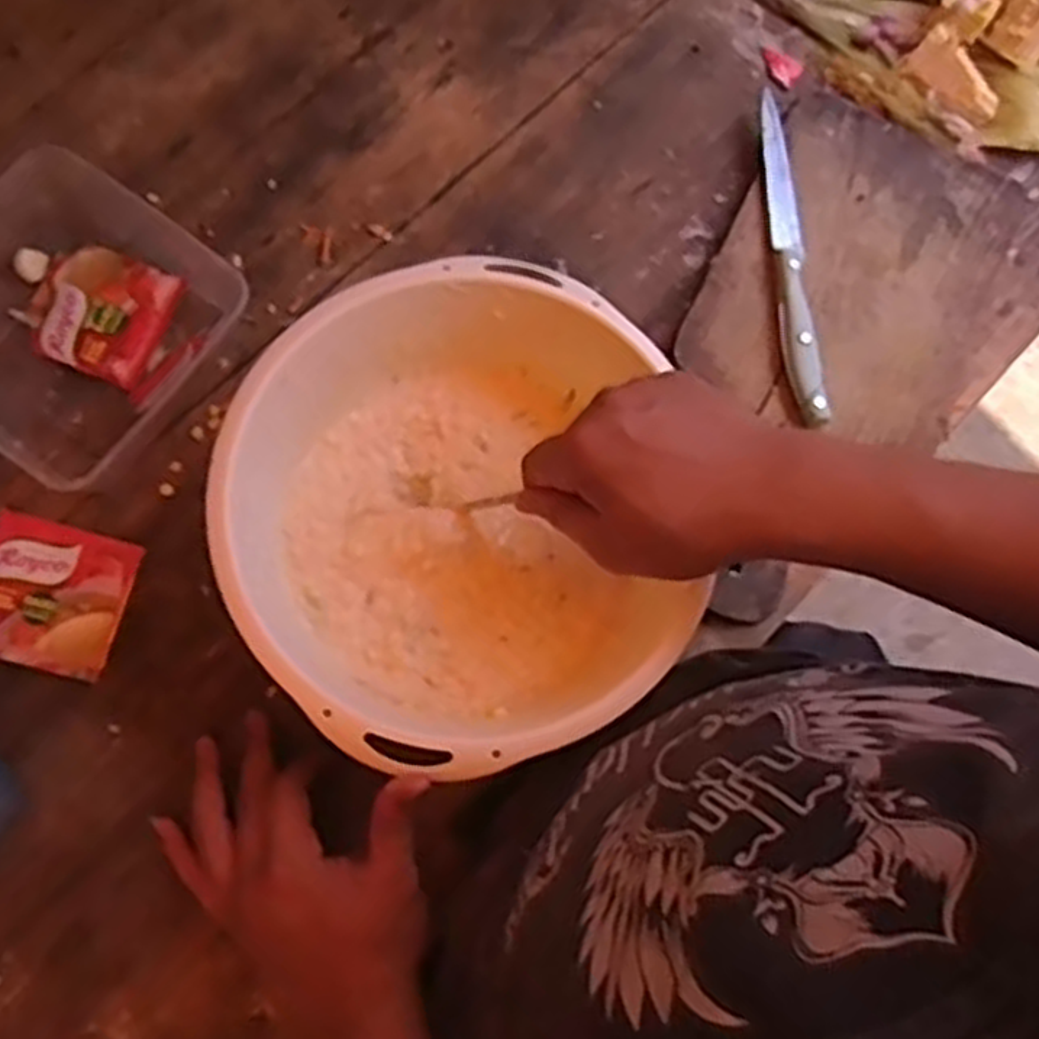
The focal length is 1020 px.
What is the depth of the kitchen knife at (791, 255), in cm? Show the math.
Opposite edges: (762, 89), (814, 429)
True size parallel to the image plane ≈ 21.3 cm
Apparent size = √((814 − 762)² + (429 − 89)²) = 344 px
Depth = focal length × true size / apparent size = 1020 × 21.3 / 344 = 63.2 cm
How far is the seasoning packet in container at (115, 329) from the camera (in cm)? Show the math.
Opposite edges: (38, 288), (163, 339)
True size parallel to the image plane ≈ 8.0 cm
Apparent size = √((163 − 38)² + (339 − 288)²) = 135 px
Depth = focal length × true size / apparent size = 1020 × 8.0 / 135 = 60.4 cm
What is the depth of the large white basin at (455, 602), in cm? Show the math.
Opposite edges: (455, 256), (455, 782)
True size parallel to the image plane ≈ 27.4 cm
Apparent size = 782 − 256 = 526 px
Depth = focal length × true size / apparent size = 1020 × 27.4 / 526 = 53.1 cm
